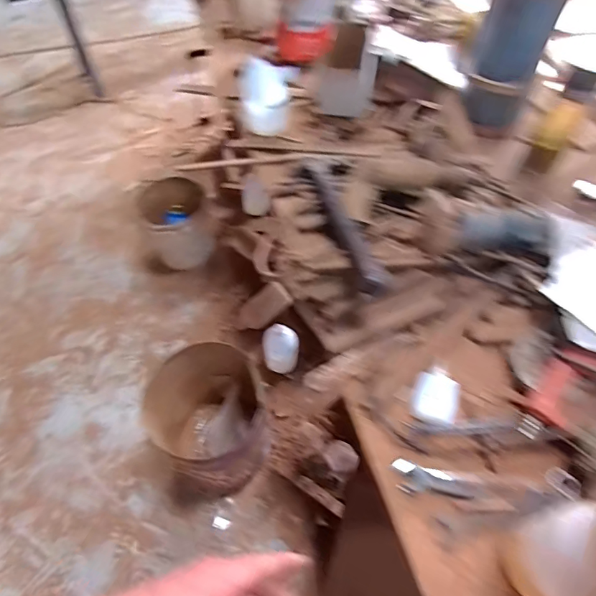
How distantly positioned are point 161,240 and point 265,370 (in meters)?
0.63

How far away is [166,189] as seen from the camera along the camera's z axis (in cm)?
155.3

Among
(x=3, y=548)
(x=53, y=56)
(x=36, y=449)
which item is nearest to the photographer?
(x=3, y=548)

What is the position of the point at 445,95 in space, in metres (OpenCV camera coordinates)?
(0.324, -0.443, 0.962)

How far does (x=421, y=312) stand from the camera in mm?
718

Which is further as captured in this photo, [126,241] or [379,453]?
[126,241]

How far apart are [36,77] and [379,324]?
251.7cm

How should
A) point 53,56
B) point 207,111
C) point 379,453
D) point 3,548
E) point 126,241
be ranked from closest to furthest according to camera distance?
point 379,453
point 3,548
point 126,241
point 207,111
point 53,56

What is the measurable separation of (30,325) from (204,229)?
0.68 meters

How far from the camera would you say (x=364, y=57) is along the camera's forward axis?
3.056ft

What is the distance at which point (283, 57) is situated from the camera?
1.16 m

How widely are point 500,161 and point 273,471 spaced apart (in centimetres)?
99.3

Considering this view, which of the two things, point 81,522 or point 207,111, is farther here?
point 207,111

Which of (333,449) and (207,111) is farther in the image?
(207,111)

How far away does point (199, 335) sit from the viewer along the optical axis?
1.54 m

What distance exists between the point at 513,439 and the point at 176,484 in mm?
958

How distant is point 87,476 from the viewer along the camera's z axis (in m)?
1.30

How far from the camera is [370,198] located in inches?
32.15

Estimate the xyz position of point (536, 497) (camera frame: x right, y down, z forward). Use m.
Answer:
(0.302, 0.253, 0.556)

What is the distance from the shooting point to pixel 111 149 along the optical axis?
2.13m

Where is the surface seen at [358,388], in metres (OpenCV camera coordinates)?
(0.094, 0.140, 0.677)

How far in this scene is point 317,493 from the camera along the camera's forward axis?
1.21 m

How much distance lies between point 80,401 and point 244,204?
3.073 feet
